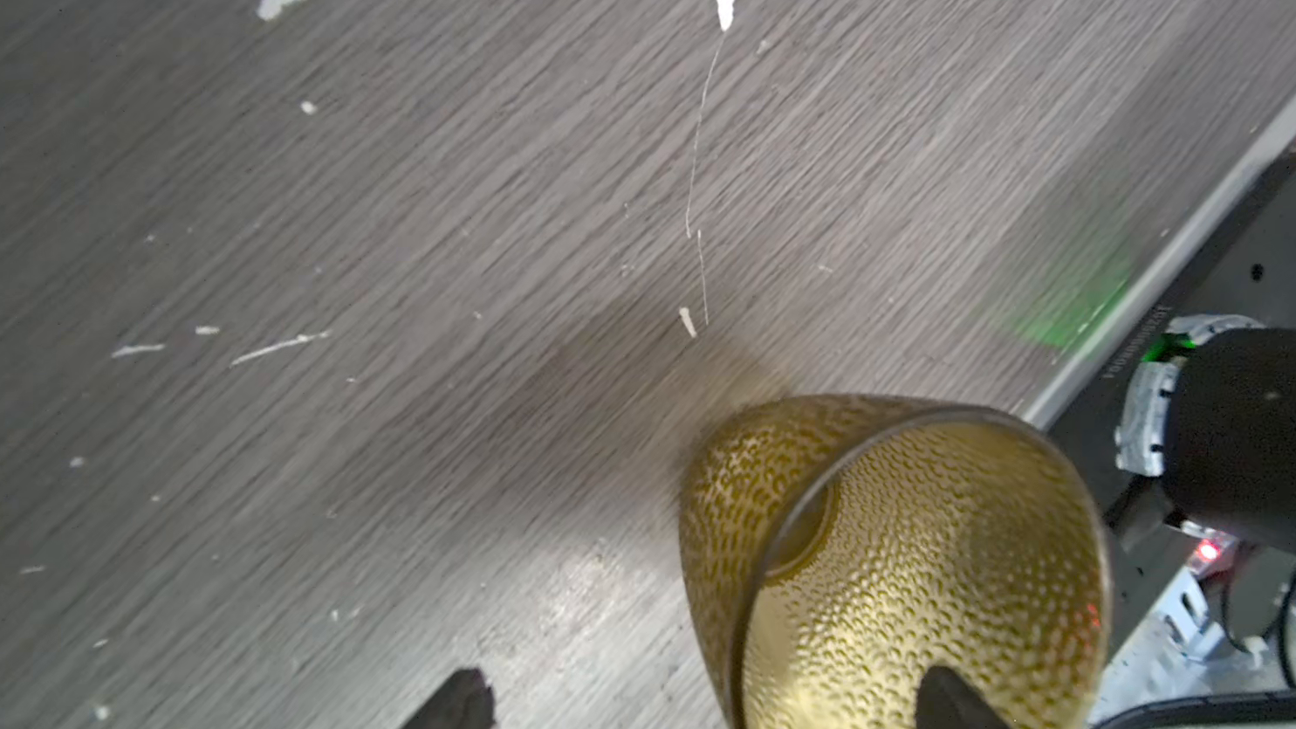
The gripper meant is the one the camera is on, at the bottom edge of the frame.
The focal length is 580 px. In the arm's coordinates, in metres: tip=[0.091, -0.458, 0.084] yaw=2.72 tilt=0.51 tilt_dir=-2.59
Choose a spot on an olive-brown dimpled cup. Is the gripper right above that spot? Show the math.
Olive-brown dimpled cup: at (898, 596)
Where the gripper would land: (692, 704)
Gap right in the image ≈ 0.062 m
Gap up in the image ≈ -0.003 m
Image right, in the arm's axes = (cos(yaw), sin(yaw)) = (cos(2.72), sin(2.72)) = (-0.912, 0.409)
Image up, in the arm's axes = (-sin(yaw), cos(yaw)) = (-0.409, -0.912)
Move = gap right * image right + gap up * image up = 0.062 * (-0.912, 0.409) + (-0.003) * (-0.409, -0.912) = (-0.055, 0.028) m
New position = tip + move = (0.091, -0.458) + (-0.055, 0.028) = (0.036, -0.430) m
Length of the move = sqrt((-0.055)^2 + 0.028^2) = 0.062 m
Lined up (within 0.02 m)? 0.062 >= 0.02, so no
